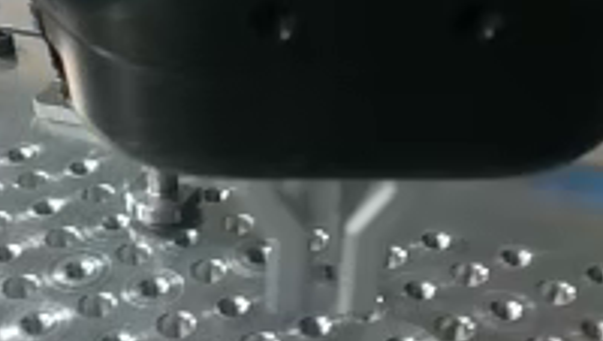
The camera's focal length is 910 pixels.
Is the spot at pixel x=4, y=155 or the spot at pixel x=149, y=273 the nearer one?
spot at pixel x=149, y=273
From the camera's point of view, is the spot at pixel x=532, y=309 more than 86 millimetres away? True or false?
True
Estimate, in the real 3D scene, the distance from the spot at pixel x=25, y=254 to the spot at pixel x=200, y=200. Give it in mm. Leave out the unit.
48
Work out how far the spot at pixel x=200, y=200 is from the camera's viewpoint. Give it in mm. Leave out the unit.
245
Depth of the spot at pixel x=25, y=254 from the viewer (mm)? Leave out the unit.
225
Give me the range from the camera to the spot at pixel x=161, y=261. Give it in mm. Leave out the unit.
225
